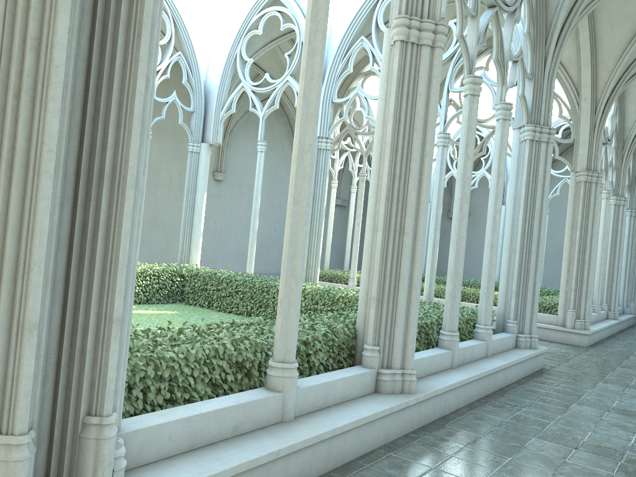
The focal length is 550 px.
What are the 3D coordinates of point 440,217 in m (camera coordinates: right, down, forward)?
(2.29, -0.40, 10.34)

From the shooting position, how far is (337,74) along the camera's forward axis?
1183 cm

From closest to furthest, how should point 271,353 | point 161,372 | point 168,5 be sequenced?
1. point 161,372
2. point 271,353
3. point 168,5

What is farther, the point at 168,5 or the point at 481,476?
the point at 168,5

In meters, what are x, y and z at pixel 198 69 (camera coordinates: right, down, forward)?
(-3.05, -4.30, 14.04)

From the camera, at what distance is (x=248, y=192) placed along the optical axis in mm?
21950

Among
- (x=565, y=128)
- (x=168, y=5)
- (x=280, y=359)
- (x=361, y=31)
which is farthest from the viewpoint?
(x=565, y=128)

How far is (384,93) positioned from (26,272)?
4.23 m

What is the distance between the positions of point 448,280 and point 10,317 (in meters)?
5.55

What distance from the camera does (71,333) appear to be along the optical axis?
8.86 ft

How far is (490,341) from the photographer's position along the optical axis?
796 centimetres

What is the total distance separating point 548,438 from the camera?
5.59 m

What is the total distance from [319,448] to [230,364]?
0.94 m

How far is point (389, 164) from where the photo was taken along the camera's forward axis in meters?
5.43

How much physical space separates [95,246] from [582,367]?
958 centimetres

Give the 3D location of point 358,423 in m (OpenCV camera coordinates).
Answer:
(0.33, 1.50, 4.48)

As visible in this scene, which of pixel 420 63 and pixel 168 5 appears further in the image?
pixel 168 5

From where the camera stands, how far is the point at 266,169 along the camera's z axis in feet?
74.6

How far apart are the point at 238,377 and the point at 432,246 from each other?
21.8 ft

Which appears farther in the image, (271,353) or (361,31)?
(361,31)

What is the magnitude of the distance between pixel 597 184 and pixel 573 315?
3.15 m

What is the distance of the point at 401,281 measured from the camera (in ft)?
17.9

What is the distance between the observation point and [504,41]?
8169 mm
